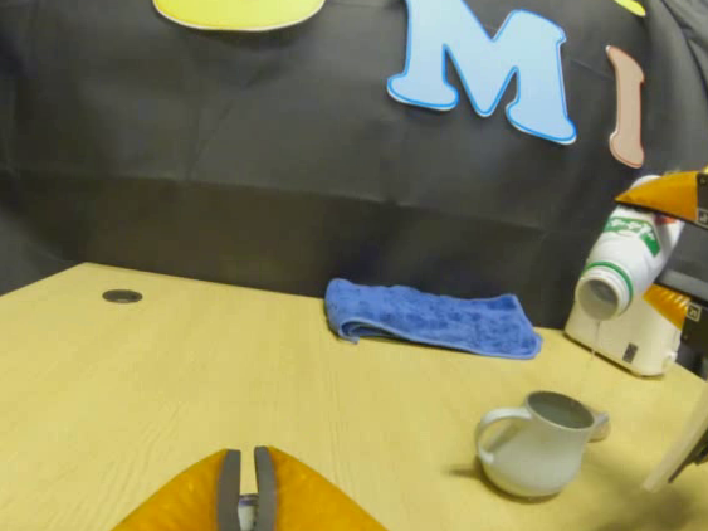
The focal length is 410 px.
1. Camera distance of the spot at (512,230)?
The camera is 692 mm from the spot at (512,230).
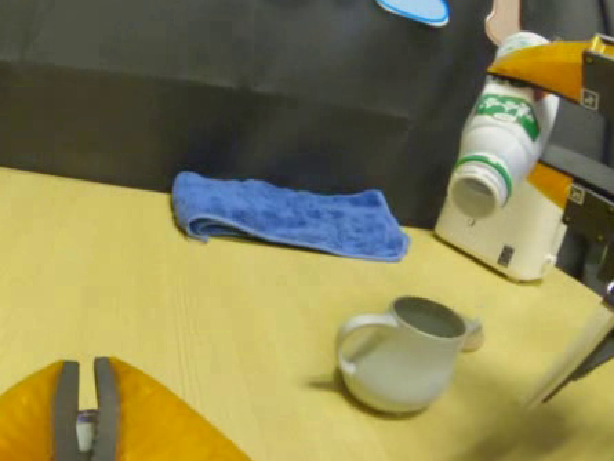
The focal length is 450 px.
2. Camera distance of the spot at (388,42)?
The camera is 677 mm from the spot at (388,42).
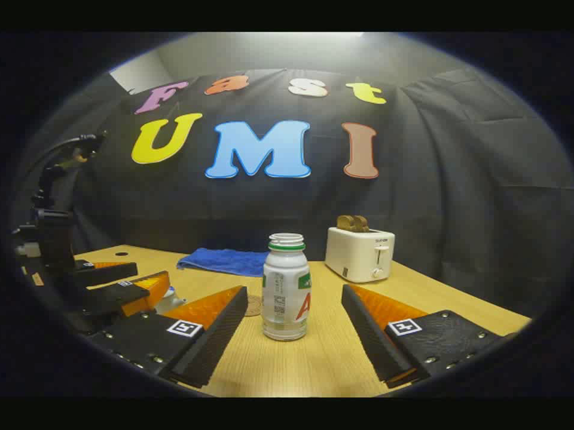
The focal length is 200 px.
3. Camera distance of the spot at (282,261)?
The camera is 200 mm from the spot at (282,261).
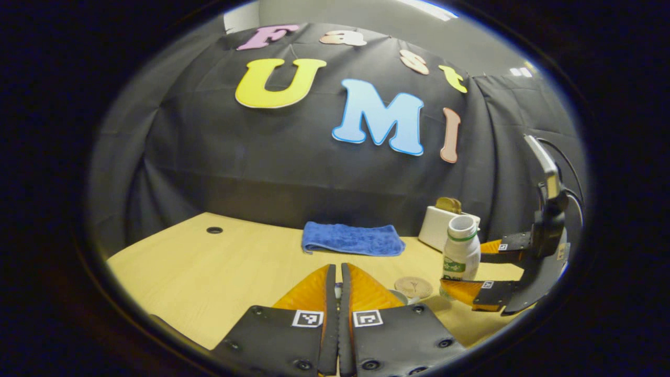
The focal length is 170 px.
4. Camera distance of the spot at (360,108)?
The camera is 572 mm from the spot at (360,108).
